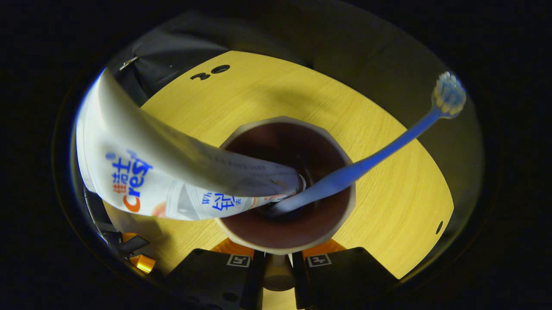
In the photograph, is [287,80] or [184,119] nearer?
[184,119]

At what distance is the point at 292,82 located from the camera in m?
0.244

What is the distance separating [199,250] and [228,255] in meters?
0.021

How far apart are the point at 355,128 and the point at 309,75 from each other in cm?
17.6

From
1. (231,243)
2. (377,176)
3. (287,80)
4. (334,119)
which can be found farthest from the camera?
(287,80)

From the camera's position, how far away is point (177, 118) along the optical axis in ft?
0.711

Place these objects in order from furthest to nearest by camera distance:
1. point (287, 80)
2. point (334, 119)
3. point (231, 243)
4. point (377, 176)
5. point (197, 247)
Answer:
1. point (287, 80)
2. point (334, 119)
3. point (377, 176)
4. point (197, 247)
5. point (231, 243)

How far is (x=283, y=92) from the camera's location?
233 millimetres

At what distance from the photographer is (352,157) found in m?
0.180

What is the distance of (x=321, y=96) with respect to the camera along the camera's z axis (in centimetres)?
22.7

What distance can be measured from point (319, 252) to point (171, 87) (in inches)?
19.57

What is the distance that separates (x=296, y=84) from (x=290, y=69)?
0.249ft

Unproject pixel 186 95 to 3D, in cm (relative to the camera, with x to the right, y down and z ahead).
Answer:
(-21.5, -17.1, 24.4)

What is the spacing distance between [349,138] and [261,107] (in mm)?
154

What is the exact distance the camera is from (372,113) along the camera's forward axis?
0.694ft

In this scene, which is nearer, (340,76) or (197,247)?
(197,247)

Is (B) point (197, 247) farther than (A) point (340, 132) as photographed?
No

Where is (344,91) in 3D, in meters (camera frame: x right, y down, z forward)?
(0.144, -0.162, 0.234)

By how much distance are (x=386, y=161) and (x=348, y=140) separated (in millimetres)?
81

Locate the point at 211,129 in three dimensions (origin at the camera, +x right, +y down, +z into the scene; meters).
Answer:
(-0.104, -0.053, 0.202)

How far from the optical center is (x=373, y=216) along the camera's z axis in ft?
0.472

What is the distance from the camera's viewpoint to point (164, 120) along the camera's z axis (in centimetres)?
21.9

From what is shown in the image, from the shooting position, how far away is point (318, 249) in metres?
0.075
